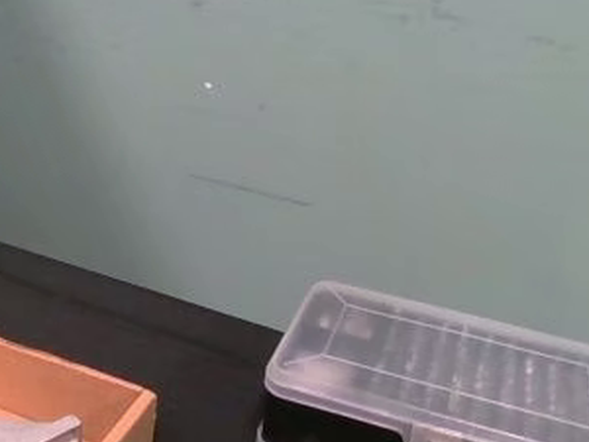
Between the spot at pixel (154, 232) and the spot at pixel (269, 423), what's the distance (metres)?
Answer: 0.47 metres
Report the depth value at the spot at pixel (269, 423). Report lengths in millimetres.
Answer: 338 millimetres
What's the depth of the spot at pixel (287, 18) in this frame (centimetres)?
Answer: 65 centimetres
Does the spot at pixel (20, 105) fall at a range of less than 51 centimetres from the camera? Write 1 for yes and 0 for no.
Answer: 0
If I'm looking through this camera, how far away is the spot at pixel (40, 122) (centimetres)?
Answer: 78 centimetres
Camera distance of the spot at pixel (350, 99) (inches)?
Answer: 26 inches
